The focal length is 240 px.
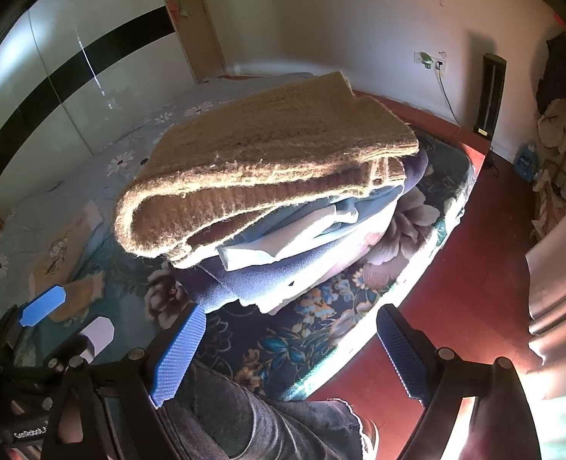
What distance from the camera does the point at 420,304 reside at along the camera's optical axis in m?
0.688

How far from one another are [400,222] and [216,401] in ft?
1.365

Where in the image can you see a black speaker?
(488, 93)

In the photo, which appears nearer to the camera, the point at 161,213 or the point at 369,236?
the point at 161,213

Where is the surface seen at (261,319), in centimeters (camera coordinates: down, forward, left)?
(14.1, 35.5, 3.4)

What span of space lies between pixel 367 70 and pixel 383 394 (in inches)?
70.69

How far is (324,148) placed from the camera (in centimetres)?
16.2

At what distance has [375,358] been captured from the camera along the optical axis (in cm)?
64.7

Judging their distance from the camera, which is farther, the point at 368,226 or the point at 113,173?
the point at 113,173

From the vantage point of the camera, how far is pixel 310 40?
129.2 cm

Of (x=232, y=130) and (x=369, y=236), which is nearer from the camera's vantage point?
(x=232, y=130)

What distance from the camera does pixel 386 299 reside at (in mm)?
334

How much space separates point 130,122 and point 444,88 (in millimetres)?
2175

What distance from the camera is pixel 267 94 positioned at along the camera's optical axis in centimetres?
25.0

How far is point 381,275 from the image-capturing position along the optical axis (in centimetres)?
34.8

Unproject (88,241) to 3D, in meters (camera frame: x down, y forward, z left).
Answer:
(0.027, 0.539, 0.600)

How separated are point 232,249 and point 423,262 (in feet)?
1.156

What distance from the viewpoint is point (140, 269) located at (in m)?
0.470
